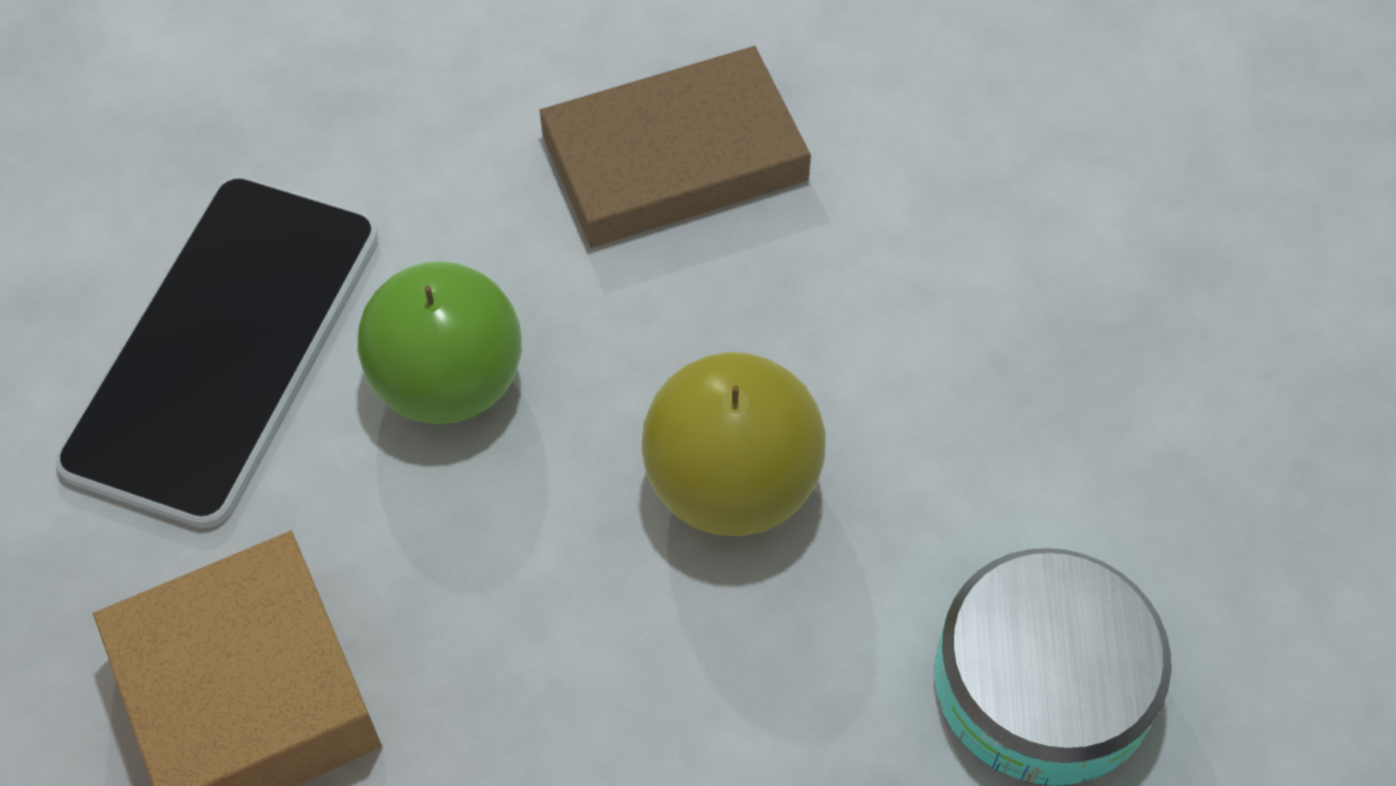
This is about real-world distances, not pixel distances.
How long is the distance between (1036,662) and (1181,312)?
19.7 centimetres

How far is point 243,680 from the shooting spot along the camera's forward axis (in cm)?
68.8

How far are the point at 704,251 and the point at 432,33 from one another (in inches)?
7.03

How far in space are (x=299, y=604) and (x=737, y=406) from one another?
7.07 inches

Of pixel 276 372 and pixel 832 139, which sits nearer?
pixel 276 372

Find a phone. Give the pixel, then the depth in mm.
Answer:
[218, 352], 791 mm

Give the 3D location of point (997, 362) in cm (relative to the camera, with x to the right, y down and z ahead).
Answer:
(12.7, -1.3, 79.8)

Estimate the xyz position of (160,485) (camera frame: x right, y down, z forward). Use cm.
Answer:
(-21.7, 3.7, 76.0)

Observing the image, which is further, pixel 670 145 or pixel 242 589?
pixel 670 145

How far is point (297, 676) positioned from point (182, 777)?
0.053 meters

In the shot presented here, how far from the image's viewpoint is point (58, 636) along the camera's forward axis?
736mm

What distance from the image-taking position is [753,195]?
0.838m

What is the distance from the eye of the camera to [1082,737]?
2.227 ft

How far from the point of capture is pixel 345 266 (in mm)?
813

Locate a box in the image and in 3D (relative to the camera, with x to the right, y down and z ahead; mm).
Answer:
(674, 146), at (-10, -109, 830)

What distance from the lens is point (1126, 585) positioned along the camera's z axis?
709 mm

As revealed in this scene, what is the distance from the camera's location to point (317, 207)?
82.8 cm

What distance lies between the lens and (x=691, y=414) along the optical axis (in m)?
0.712
